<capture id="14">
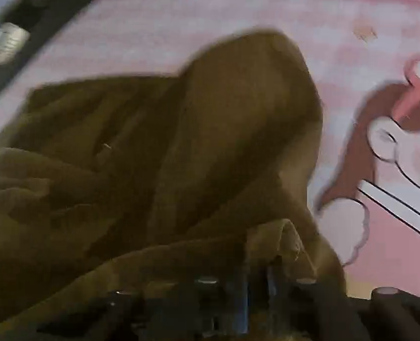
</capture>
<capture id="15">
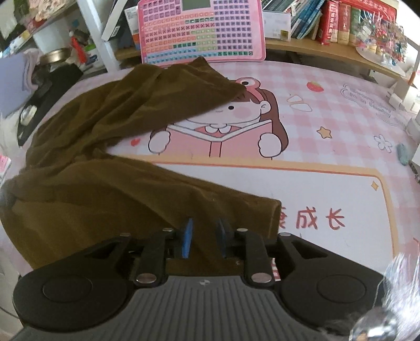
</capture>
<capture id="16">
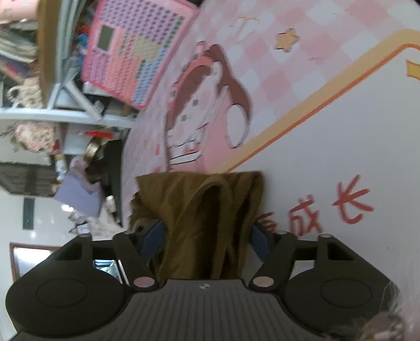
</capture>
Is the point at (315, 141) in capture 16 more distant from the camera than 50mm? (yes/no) yes
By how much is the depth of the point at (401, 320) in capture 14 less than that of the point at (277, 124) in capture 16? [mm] 87
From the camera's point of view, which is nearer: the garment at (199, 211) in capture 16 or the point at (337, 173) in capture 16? point at (337, 173) in capture 16
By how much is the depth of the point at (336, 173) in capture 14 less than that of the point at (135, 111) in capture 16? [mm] 395
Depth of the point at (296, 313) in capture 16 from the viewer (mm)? 41
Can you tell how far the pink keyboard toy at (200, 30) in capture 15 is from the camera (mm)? 376
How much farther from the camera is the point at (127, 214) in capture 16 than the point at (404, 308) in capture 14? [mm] 561
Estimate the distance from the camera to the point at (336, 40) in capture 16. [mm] 103
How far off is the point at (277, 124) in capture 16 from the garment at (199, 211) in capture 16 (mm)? 91
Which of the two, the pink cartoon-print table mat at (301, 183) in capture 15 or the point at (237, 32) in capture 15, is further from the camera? point at (237, 32) in capture 15
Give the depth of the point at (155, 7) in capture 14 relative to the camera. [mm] 462
